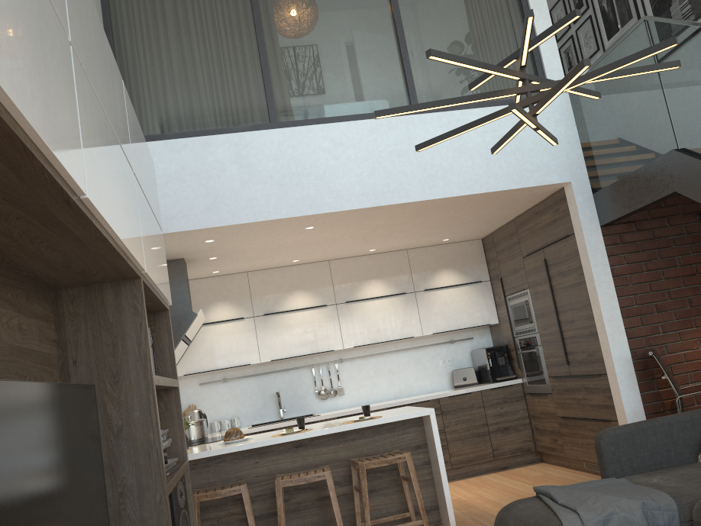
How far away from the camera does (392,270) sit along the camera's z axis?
7.24m

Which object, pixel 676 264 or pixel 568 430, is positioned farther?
pixel 568 430

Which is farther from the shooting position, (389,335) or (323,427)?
(389,335)

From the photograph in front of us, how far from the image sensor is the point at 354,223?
5599mm

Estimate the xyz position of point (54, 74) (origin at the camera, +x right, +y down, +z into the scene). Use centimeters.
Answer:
(-60, -39, 138)

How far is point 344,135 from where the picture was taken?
521cm

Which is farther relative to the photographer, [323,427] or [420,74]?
[420,74]

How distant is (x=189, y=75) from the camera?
5158 millimetres

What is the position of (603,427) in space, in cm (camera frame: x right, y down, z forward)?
(205, 134, 550)

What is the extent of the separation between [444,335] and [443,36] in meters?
3.33

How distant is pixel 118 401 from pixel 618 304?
4.13 metres

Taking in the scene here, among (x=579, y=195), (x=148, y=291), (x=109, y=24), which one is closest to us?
(x=148, y=291)

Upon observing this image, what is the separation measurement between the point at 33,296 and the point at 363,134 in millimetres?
3421

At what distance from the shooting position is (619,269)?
5.37 m

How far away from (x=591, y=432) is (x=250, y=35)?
429 cm

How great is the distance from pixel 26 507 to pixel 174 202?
11.9 feet

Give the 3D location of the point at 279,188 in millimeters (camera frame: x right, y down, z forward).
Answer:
(-533, -553, 5051)

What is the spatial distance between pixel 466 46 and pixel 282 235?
85.7 inches

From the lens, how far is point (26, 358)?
204cm

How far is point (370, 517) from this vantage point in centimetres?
493

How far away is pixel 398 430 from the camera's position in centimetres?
508

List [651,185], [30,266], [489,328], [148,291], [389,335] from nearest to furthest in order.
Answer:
[30,266], [148,291], [651,185], [389,335], [489,328]

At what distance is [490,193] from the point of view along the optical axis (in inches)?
212
